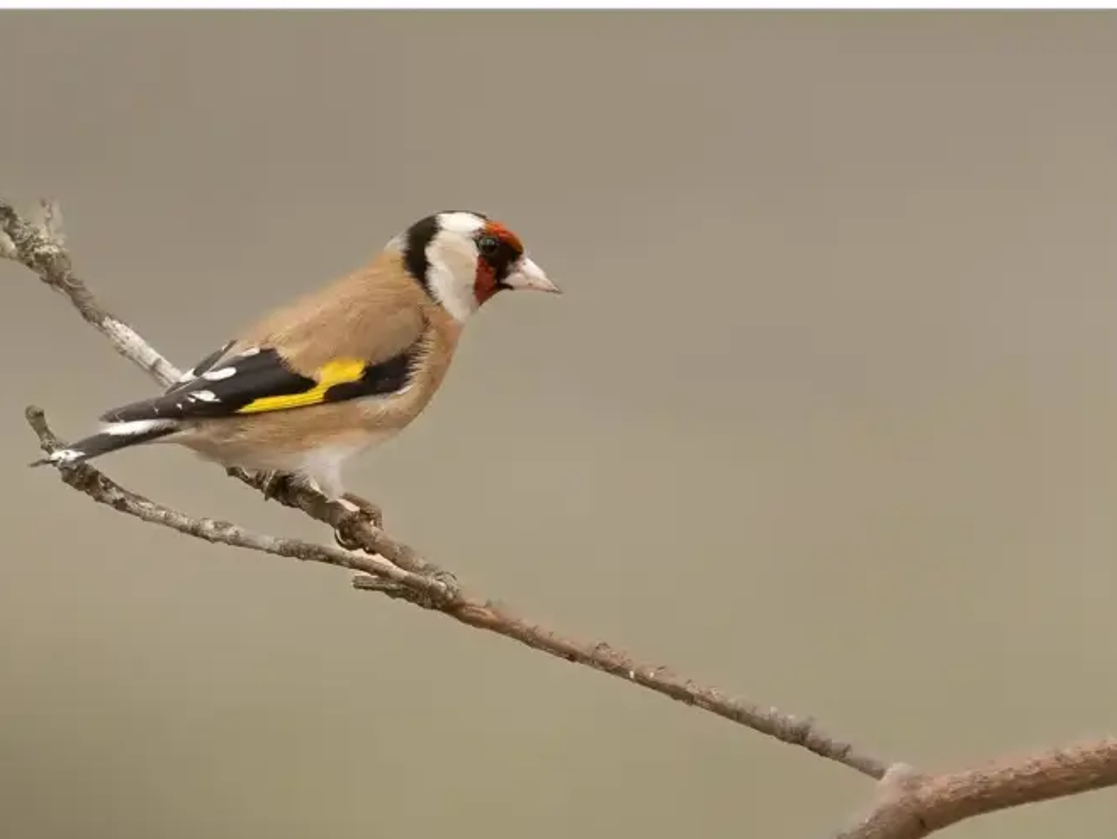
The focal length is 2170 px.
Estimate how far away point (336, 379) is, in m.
0.508
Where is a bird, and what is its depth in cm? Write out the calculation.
Pixel: (333, 359)
Opposite edges: (38, 461), (527, 257)
Apparent span = √((527 − 38)² + (461 − 257)²) = 530 px
Actual span ≈ 12.5 cm
Distance from the camera = focal length × actual span ÷ apparent span = 2170 × 12.5 ÷ 530 = 51.2 cm
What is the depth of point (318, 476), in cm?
51.4
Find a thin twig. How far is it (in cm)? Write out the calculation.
Pixel: (224, 530)
Opposite edges: (24, 415), (452, 598)
Apparent span = √((452 − 24)² + (598 − 415)²) = 465 px
Actual span ≈ 9.7 cm
Distance from the camera = focal length × actual span ÷ apparent span = 2170 × 9.7 ÷ 465 = 45.3 cm
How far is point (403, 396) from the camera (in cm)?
51.7
